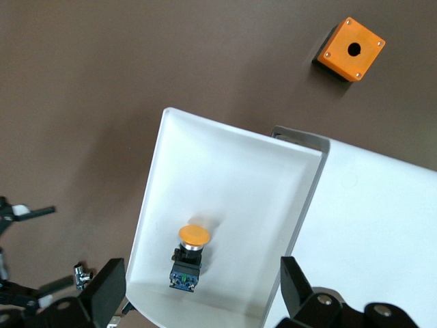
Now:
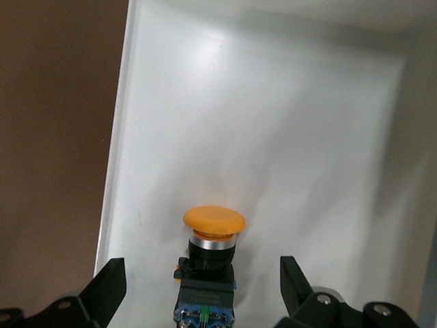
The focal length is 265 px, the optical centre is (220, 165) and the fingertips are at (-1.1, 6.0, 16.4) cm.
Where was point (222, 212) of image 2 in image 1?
[198, 231]
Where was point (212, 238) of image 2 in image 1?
[191, 245]
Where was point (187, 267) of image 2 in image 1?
[178, 254]
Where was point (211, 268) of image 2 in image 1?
[189, 258]
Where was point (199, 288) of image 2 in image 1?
[183, 265]
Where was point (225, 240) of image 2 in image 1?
[197, 246]
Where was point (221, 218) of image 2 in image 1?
[196, 235]
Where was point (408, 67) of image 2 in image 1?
[307, 168]
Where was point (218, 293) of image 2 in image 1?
[191, 269]
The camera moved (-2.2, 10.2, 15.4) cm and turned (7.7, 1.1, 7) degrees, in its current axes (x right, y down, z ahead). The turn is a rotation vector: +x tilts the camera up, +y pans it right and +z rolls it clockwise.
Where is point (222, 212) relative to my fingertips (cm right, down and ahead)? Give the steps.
In image 1: (198, 231)
Lens distortion: small
Corrected for the turn = (198, 231) rotated by (-7.7, -1.1, -7) degrees = (203, 273)
Parallax in y = 273 − 212 = 61 px
Pixels from centre = 273 − 165 = 108 px
Depth = (focal length × move down − pixels from centre × move ahead) ÷ parallax = (265 × 10.2 − 108 × 15.4) ÷ 61 = (2703 − 1663.2) ÷ 61 = 1039.8 ÷ 61 = 17.0 cm
Right of the camera = (x − centre x) × depth ÷ focal length = (222 − 220) × 17.0 ÷ 265 = 0.1 cm
Down from the camera = (y − centre y) × depth ÷ focal length = (212 − 165) × 17.0 ÷ 265 = 3.0 cm
Offset = (right, down, depth) − fingertips = (0.1, 3.0, 17.0) − (-1.1, 6.0, 16.4) = (1.2, -3.0, 0.6) cm
Between the fingers? no
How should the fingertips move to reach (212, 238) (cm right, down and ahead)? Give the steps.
In image 1: (191, 245)
Lens distortion: small
Corrected for the turn = (191, 245) rotated by (-7.7, -1.1, -7) degrees = (197, 289)
Parallax in y = 289 − 238 = 51 px
Pixels from centre = 289 − 165 = 124 px
Depth = (focal length × move down − pixels from centre × move ahead) ÷ parallax = (265 × 10.2 − 124 × 15.4) ÷ 51 = (2703 − 1909.6) ÷ 51 = 793.4 ÷ 51 = 15.6 cm
Right of the camera = (x − centre x) × depth ÷ focal length = (212 − 220) × 15.6 ÷ 265 = -0.5 cm
Down from the camera = (y − centre y) × depth ÷ focal length = (238 − 165) × 15.6 ÷ 265 = 4.3 cm
Offset = (right, down, depth) − fingertips = (-0.5, 4.3, 15.6) − (-1.1, 6.0, 16.4) = (0.6, -1.7, -0.8) cm
Between the fingers? maybe
